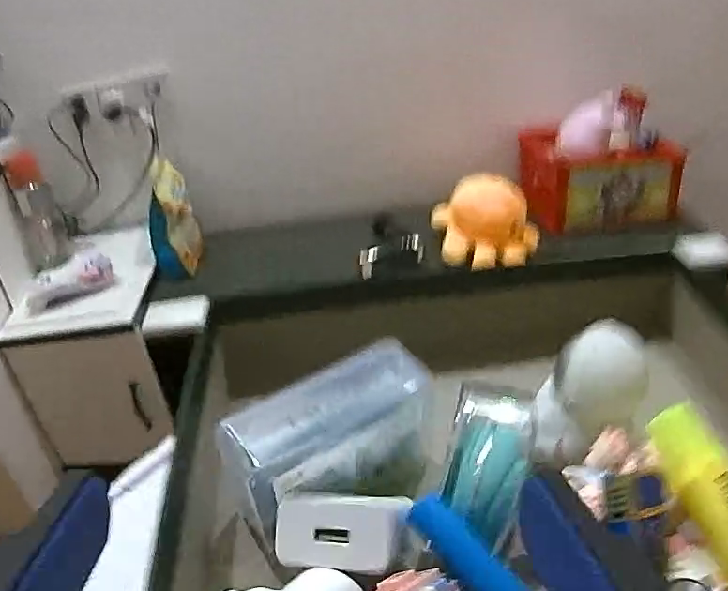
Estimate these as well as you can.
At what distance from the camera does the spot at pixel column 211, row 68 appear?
108.7 cm
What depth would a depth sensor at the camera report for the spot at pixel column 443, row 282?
31.2 cm
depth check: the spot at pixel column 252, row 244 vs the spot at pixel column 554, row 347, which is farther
The spot at pixel column 252, row 244
